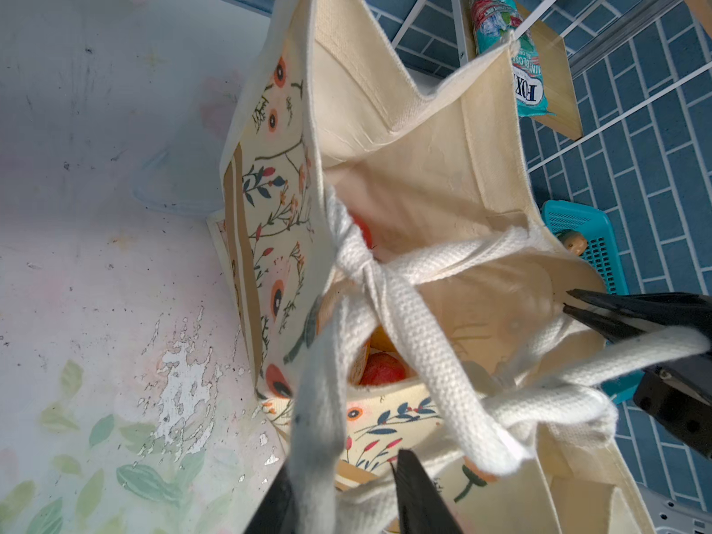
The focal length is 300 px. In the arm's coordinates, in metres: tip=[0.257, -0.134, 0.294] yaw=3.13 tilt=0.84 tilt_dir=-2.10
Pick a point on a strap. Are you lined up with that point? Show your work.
Strap: at (654, 351)
Spot straight below the gripper: (221, 397)
Error right in the picture ≈ 0.135 m
Error up in the picture ≈ 0.035 m
Picture right, in the arm's axes = (cos(yaw), sin(yaw)) = (cos(3.13), sin(3.13)) = (-1.000, 0.012)
Picture up, in the arm's axes = (-sin(yaw), cos(yaw)) = (-0.012, -1.000)
Move = error right × picture right + error up × picture up = 0.135 × (-1.000, 0.012) + 0.035 × (-0.012, -1.000) = (-0.135, -0.033) m
New position = tip + move = (0.257, -0.134) + (-0.135, -0.033) = (0.122, -0.167) m
Distance to move = √((-0.135)² + (-0.033)²) = 0.139 m
Lined up (within 0.02 m)? 0.139 ≥ 0.02, so no
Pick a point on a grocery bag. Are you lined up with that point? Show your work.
Grocery bag: at (419, 184)
Spot straight below the gripper: (221, 397)
Error right in the picture ≈ 0.115 m
Error up in the picture ≈ 0.170 m
Picture right, in the arm's axes = (cos(yaw), sin(yaw)) = (cos(3.13), sin(3.13)) = (-1.000, 0.012)
Picture up, in the arm's axes = (-sin(yaw), cos(yaw)) = (-0.012, -1.000)
Move = error right × picture right + error up × picture up = 0.115 × (-1.000, 0.012) + 0.170 × (-0.012, -1.000) = (-0.117, -0.169) m
New position = tip + move = (0.257, -0.134) + (-0.117, -0.169) = (0.140, -0.303) m
Distance to move = √((-0.117)² + (-0.169)²) = 0.206 m
Lined up (within 0.02 m)? 0.206 ≥ 0.02, so no
